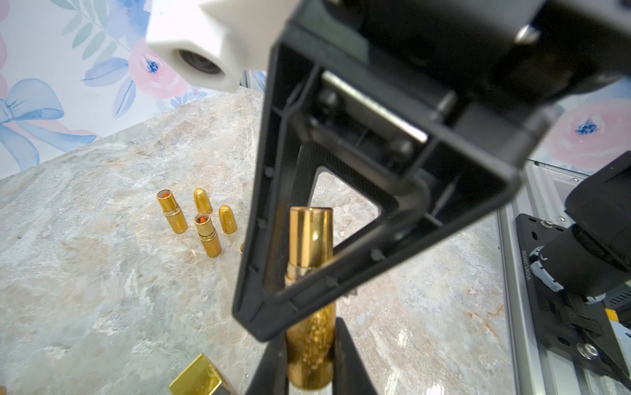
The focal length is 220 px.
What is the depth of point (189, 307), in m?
0.237
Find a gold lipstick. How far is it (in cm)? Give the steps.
Position in the image: (172, 210)
Opposite edges: (161, 190), (182, 232)
Apparent size = √((182 - 161)² + (232 - 190)²) = 47 px
True size ≈ 5.9 cm
Distance from the camera = focal length · true size / apparent size = 220 · 5.9 / 47 = 27.6 cm
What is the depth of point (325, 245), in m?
0.077
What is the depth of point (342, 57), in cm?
5.1
